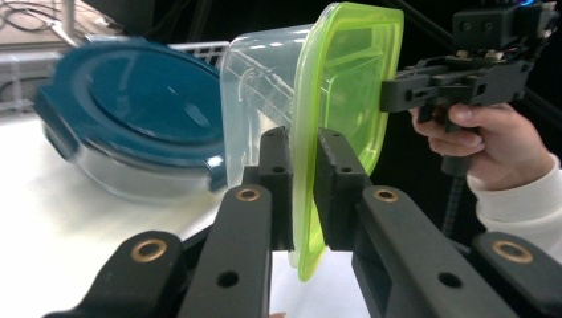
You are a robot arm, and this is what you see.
* **the point at column 215, row 36 z distance from camera:** 143 centimeters.
* **straight-line distance the point at column 248, row 23 to the point at column 81, row 280:** 133 centimeters.
* **Euclidean the point at column 64, row 248–the point at column 342, row 274:** 43 centimeters.
* **estimated depth of the point at column 248, row 23:** 139 centimeters.
* **depth of the point at column 81, row 280:** 33 centimeters.
* **closer to viewer the point at column 342, row 274 vs the point at column 336, row 233:** The point at column 336, row 233.
* **direct distance the point at column 110, row 248–the point at column 215, row 36:** 129 centimeters.
* **the point at column 64, row 248 distance to camera:** 34 centimeters.
